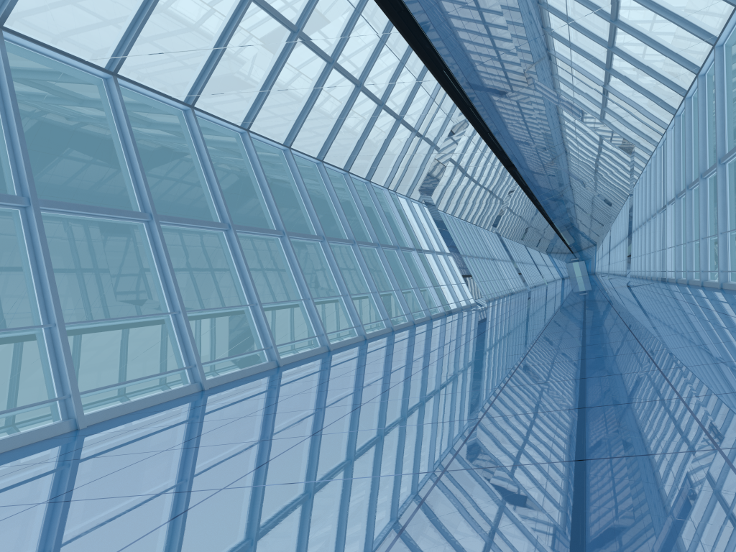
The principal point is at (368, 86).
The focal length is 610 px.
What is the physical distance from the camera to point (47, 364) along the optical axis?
41.9 m

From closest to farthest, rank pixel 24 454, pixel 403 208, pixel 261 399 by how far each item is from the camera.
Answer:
1. pixel 24 454
2. pixel 261 399
3. pixel 403 208

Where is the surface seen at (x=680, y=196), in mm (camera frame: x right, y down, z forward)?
(8508, 3002, 16579)

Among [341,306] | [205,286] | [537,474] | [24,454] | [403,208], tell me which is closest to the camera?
[537,474]

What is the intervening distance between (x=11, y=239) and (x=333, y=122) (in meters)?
44.2

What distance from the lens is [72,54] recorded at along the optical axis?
8335mm

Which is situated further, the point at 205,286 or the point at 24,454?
the point at 205,286

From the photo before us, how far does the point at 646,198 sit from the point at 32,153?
4520 cm

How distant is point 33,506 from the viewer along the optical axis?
2.92 meters

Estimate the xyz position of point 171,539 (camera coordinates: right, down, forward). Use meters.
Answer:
(-0.69, 1.58, 2.12)

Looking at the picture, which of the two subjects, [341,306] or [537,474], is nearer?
[537,474]

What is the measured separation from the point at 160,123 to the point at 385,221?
3019 centimetres

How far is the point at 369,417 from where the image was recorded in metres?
3.82

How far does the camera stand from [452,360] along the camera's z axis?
631 centimetres

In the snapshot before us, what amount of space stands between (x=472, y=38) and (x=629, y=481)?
616 cm

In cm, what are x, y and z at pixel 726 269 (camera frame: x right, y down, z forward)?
(650, 332, 1105)

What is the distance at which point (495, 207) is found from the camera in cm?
2721

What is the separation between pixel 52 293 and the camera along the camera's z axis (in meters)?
6.02

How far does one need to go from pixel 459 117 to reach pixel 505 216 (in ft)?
73.7

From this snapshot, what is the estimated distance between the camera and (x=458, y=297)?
2052cm

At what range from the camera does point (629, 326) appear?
22.6ft

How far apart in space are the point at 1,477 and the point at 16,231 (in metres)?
49.4

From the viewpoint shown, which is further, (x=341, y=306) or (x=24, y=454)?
(x=341, y=306)
